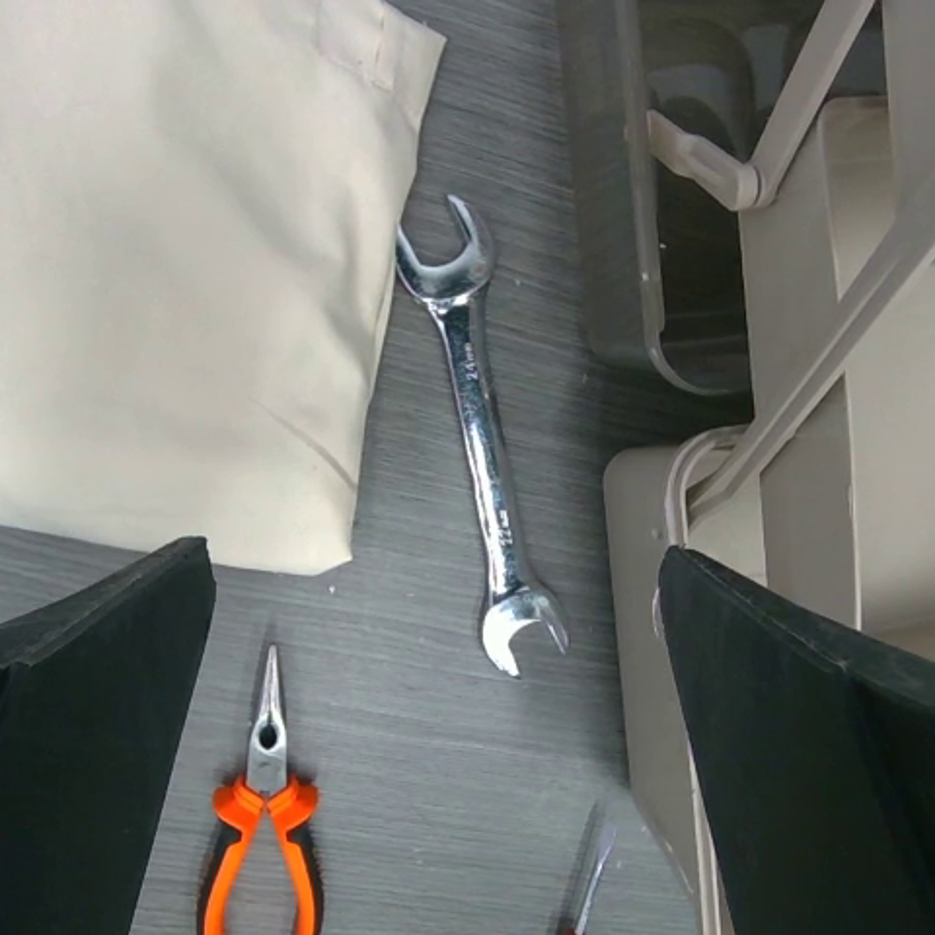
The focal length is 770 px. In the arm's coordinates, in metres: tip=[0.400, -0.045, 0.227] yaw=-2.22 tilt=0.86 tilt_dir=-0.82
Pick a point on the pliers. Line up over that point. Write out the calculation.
Pliers: at (271, 789)
Spot straight below the gripper: (358, 495)
Offset right in the picture ≈ -0.036 m
Offset up in the picture ≈ -0.134 m
Picture right, in the arm's axes = (cos(yaw), sin(yaw)) = (cos(-2.22), sin(-2.22)) = (-0.605, -0.797)
Picture up, in the arm's axes = (-sin(yaw), cos(yaw)) = (0.797, -0.605)
Move = offset right * picture right + offset up * picture up = -0.036 * (-0.605, -0.797) + (-0.134) * (0.797, -0.605) = (-0.085, 0.110) m
Target = tip + move = (0.400, -0.045) + (-0.085, 0.110) = (0.315, 0.065) m
Length of the move = sqrt((-0.085)^2 + 0.110^2) = 0.139 m
Lined up already (within 0.02 m)? 0.139 >= 0.02, so no
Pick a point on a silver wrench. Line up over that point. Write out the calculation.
Silver wrench: at (452, 287)
Spot straight below the gripper: (358, 495)
Offset right in the picture ≈ 0.043 m
Offset up in the picture ≈ 0.093 m
Picture right, in the arm's axes = (cos(yaw), sin(yaw)) = (cos(-2.22), sin(-2.22)) = (-0.605, -0.797)
Picture up, in the arm's axes = (-sin(yaw), cos(yaw)) = (0.797, -0.605)
Move = offset right * picture right + offset up * picture up = 0.043 * (-0.605, -0.797) + 0.093 * (0.797, -0.605) = (0.048, -0.091) m
Target = tip + move = (0.400, -0.045) + (0.048, -0.091) = (0.448, -0.136) m
Length of the move = sqrt(0.048^2 + (-0.091)^2) = 0.103 m
Lined up already (within 0.02 m)? 0.103 >= 0.02, so no
